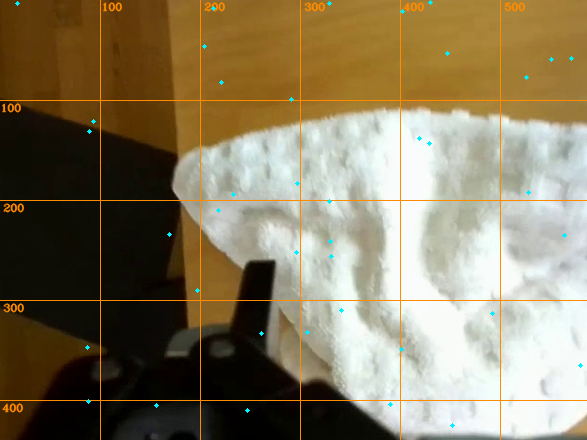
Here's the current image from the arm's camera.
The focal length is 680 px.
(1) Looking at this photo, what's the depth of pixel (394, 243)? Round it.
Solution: around 30cm
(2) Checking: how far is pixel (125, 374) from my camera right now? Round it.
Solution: around 11cm
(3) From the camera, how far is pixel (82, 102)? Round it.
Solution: around 124cm
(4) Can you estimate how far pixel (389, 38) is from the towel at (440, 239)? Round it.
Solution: around 11cm
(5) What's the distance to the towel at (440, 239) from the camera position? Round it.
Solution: around 30cm
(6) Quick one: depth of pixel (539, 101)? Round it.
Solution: around 33cm
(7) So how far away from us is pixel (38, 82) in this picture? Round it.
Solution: around 126cm
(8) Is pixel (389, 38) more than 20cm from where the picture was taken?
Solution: yes
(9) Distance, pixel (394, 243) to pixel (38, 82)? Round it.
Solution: around 113cm
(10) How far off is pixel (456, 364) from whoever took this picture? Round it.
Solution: around 30cm
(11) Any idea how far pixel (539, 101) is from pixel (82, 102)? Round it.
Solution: around 106cm
